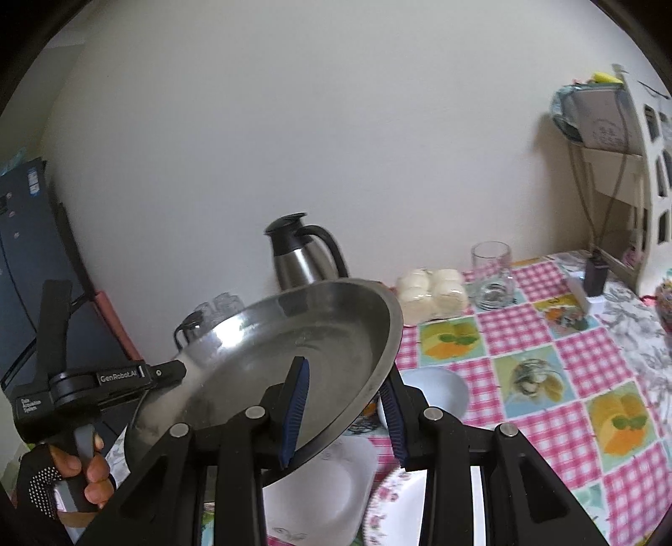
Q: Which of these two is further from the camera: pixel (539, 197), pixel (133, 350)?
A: Pixel (133, 350)
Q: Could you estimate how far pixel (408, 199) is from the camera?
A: 0.574m
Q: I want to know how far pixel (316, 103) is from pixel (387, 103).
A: 0.172m
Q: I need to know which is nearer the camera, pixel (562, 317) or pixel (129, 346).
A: Pixel (562, 317)
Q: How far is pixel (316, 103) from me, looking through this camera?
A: 0.497m
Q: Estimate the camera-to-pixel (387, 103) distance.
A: 0.469m
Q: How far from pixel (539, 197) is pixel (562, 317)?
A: 0.336m
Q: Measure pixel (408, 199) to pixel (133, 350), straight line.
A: 1.752m
